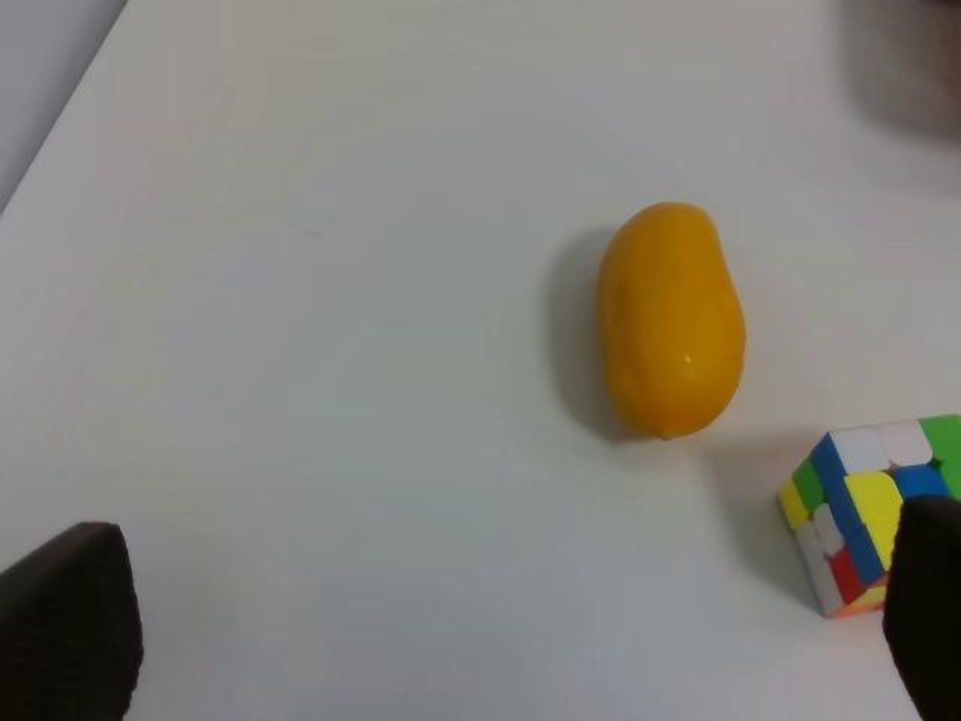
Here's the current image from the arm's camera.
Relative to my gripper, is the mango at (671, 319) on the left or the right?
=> Hmm, right.
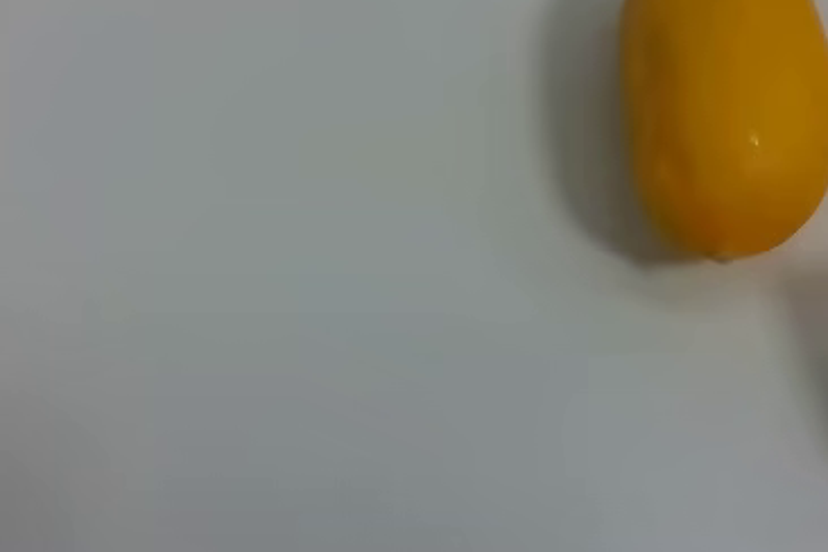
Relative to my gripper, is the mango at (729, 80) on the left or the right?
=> Hmm, right.
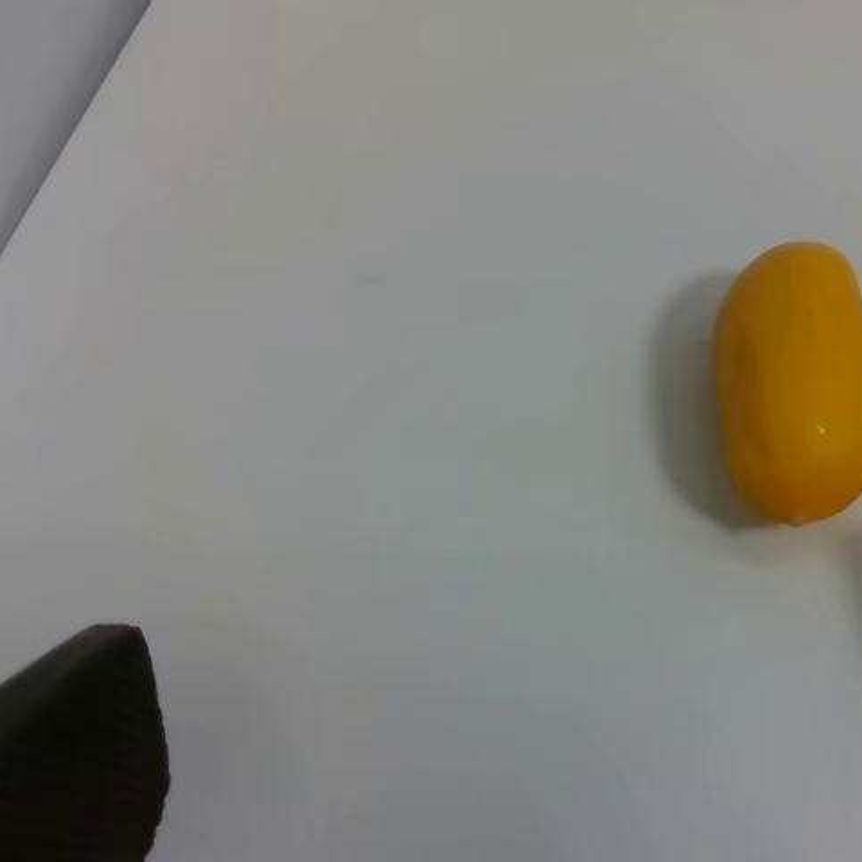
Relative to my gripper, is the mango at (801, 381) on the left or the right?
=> Hmm, right.
